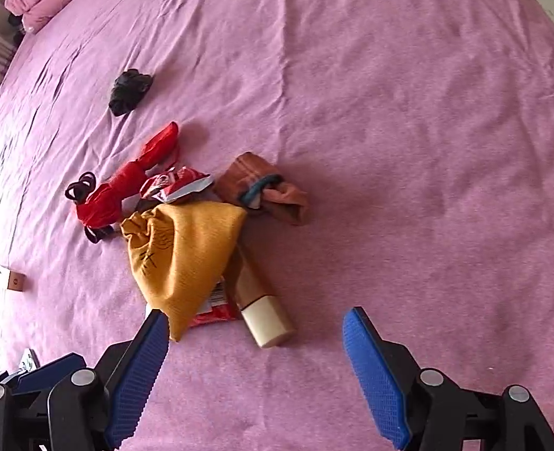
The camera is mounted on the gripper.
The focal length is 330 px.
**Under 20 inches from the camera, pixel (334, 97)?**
Yes.

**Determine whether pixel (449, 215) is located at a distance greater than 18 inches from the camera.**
No.

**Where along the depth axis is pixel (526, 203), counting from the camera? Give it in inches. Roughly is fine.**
9

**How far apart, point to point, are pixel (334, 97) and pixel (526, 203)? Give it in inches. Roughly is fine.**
8

